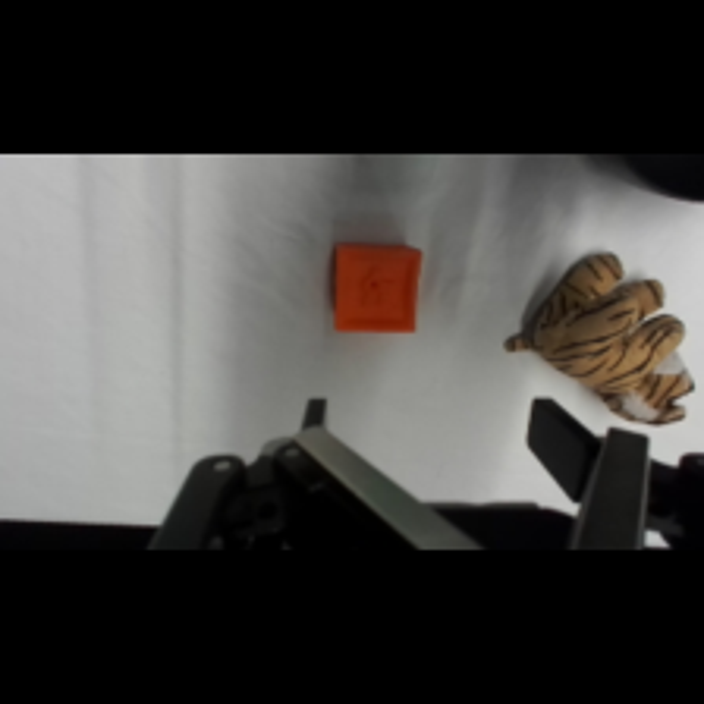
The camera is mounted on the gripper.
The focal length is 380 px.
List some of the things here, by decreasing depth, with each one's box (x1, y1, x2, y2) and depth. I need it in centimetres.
- tiger plush toy: [506, 255, 695, 424], 25.5 cm
- orange block: [336, 245, 421, 333], 24.9 cm

